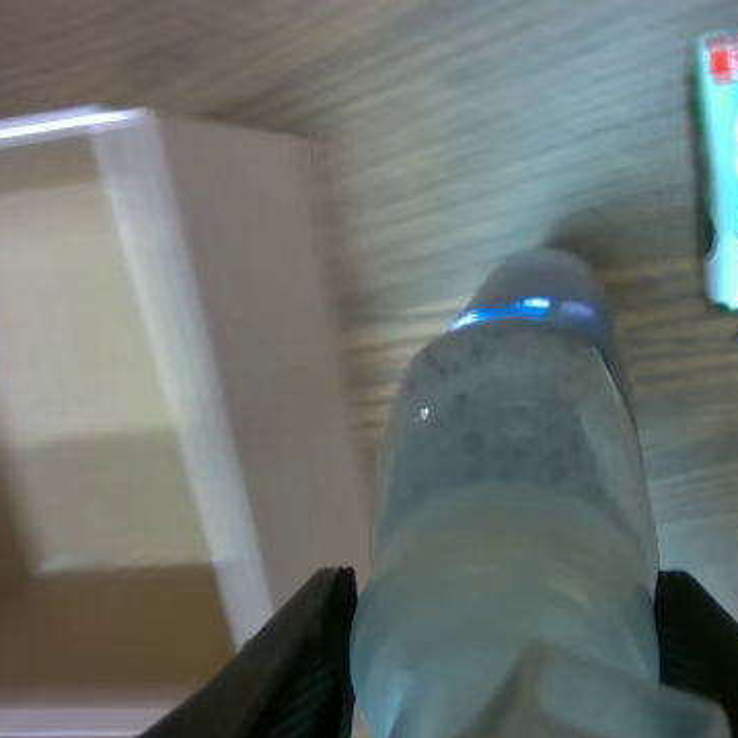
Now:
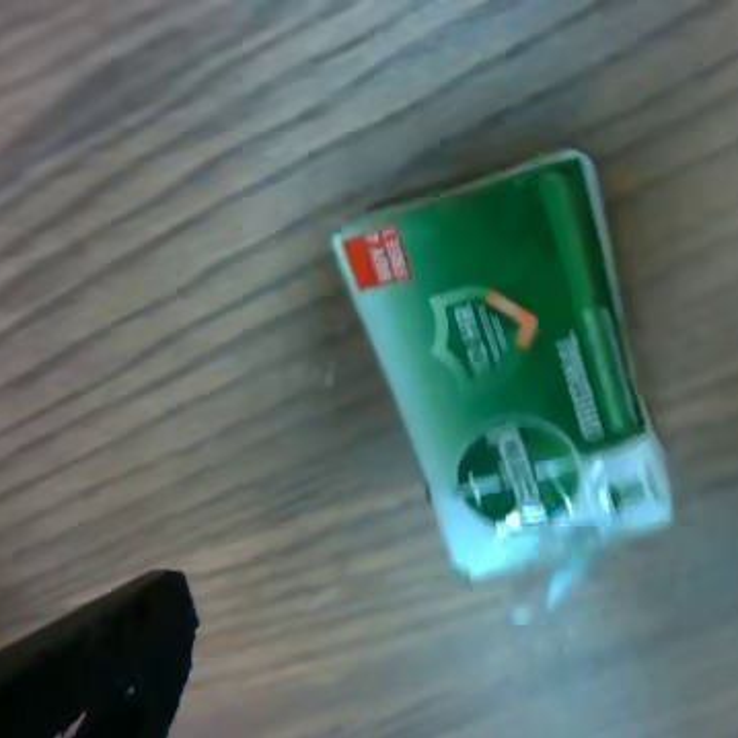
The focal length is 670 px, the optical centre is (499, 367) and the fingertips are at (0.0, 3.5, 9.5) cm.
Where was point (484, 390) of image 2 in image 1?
out of view
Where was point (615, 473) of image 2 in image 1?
out of view
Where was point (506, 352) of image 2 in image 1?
out of view
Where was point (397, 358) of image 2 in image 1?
[725, 134]
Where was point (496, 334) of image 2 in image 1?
out of view
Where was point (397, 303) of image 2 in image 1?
[736, 95]
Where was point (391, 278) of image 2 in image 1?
[737, 76]
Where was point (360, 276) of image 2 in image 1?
[716, 73]
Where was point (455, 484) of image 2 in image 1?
out of view
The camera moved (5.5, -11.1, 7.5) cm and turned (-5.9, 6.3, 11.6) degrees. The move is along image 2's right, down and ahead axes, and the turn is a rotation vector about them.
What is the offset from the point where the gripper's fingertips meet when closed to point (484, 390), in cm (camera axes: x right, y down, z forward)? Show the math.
In image 1: out of view, so can't triangulate
Depth by eye ≈ 14.6 cm
Right of the camera = (x − centre x) × depth ÷ focal length = (484 − 499) × 14.6 ÷ 670 = -0.3 cm
Down from the camera = (y − centre y) × depth ÷ focal length = (390 − 367) × 14.6 ÷ 670 = 0.5 cm
From the fingertips = (right, down, depth) − fingertips = (-0.3, 0.5, 14.6) − (0.0, 3.5, 9.5) = (-0.3, -3.0, 5.1) cm
If I closed now, would that point be between the fingertips? no
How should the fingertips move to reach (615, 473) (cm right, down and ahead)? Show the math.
In image 1: out of view, so can't triangulate
Depth by eye ≈ 15.4 cm
Right of the camera = (x − centre x) × depth ÷ focal length = (615 − 499) × 15.4 ÷ 670 = 2.7 cm
Down from the camera = (y − centre y) × depth ÷ focal length = (473 − 367) × 15.4 ÷ 670 = 2.4 cm
From the fingertips = (right, down, depth) − fingertips = (2.7, 2.4, 15.4) − (0.0, 3.5, 9.5) = (2.7, -1.1, 5.9) cm
If I closed now, would that point be between the fingertips? no
